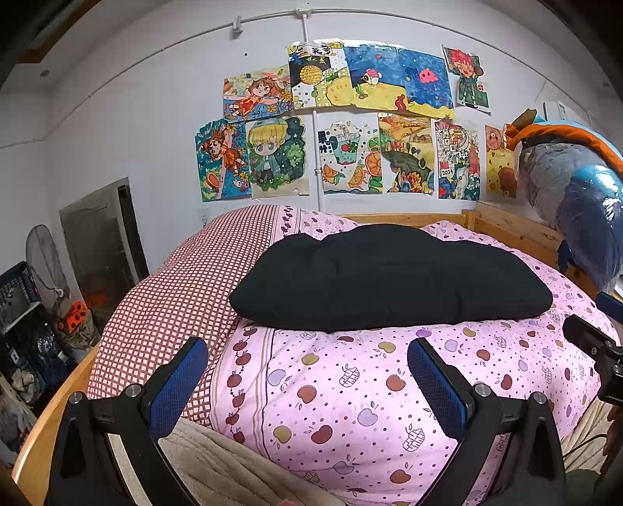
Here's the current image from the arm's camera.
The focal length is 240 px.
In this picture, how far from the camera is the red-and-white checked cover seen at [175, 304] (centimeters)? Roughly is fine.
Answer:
33
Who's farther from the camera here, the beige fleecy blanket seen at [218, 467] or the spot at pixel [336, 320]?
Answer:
spot at pixel [336, 320]
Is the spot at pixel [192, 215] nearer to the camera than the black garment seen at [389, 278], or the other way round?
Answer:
black garment seen at [389, 278]
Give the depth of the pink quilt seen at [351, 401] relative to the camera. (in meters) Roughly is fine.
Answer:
0.20
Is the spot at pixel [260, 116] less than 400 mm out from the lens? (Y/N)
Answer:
N.
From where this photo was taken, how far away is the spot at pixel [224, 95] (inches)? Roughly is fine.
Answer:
32
